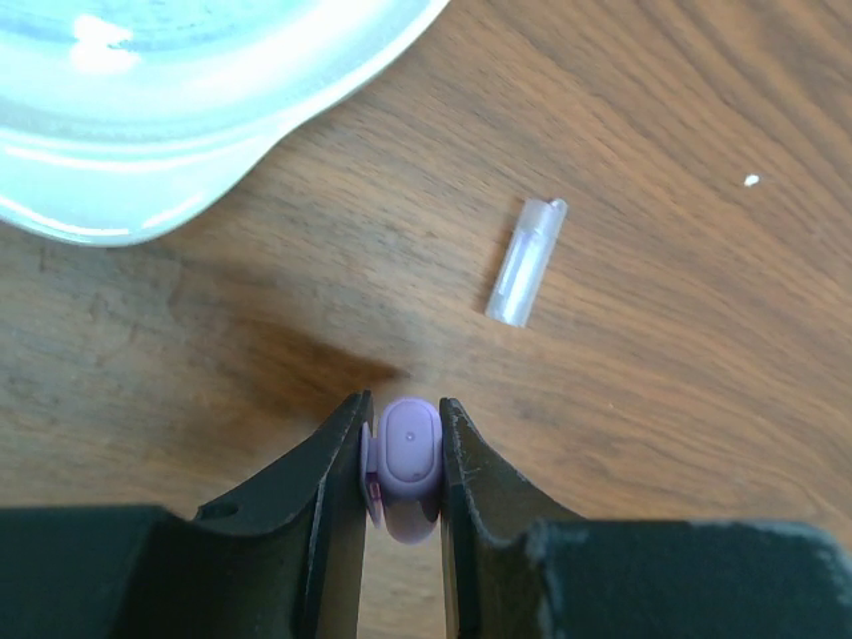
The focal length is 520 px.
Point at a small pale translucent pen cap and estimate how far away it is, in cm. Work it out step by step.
Pixel: (537, 229)
Edge pixels: (503, 322), (547, 202)
Size in pixels = √((547 − 503)² + (322 − 202)²) = 128 px
Actual size ≈ 4.0 cm
Depth = focal length × actual size / size in pixels = 520 × 4.0 / 128 = 16.2 cm
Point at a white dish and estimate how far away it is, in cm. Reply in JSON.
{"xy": [140, 105], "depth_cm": 11.2}
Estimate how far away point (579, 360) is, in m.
0.189
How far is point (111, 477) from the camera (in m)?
0.141
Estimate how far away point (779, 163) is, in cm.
20.5
